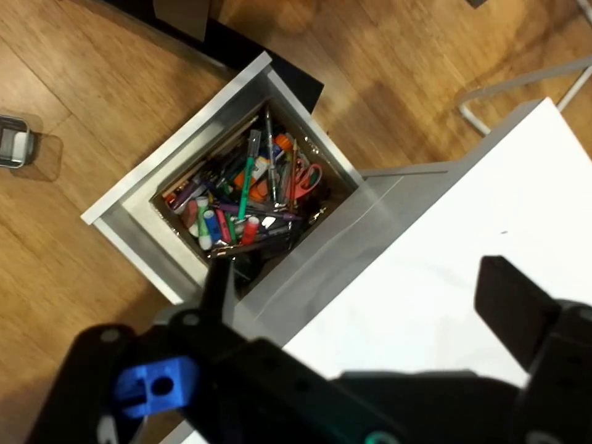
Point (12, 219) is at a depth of 97.7 cm.
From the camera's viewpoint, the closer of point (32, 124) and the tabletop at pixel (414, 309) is the tabletop at pixel (414, 309).
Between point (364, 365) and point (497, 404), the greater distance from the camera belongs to point (364, 365).
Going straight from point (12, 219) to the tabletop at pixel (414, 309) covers 94.2 cm.
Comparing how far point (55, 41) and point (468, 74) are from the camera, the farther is point (468, 74).
